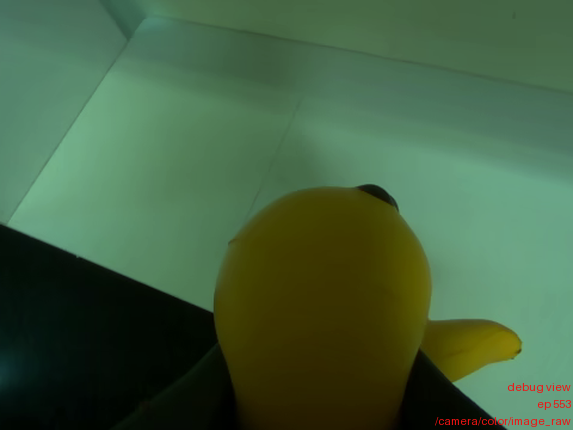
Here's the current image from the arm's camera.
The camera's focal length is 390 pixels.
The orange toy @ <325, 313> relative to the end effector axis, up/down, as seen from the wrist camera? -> 27 millimeters up in the wrist view.
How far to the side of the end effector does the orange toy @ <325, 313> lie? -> Around 6 millimeters right.
